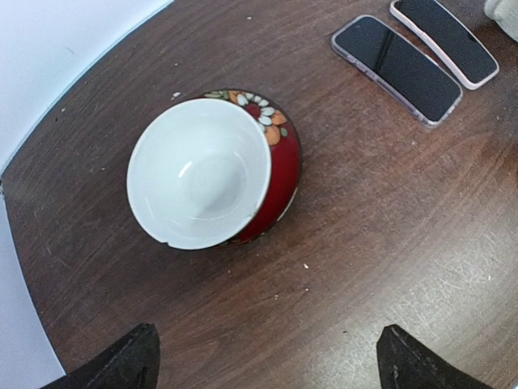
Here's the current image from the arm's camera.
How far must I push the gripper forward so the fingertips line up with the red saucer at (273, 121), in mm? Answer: It's 198 millimeters.
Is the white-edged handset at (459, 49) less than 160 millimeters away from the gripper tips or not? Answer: no
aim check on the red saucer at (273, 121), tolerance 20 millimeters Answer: no
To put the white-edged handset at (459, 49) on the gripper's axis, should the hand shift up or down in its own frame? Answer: Move the gripper up.
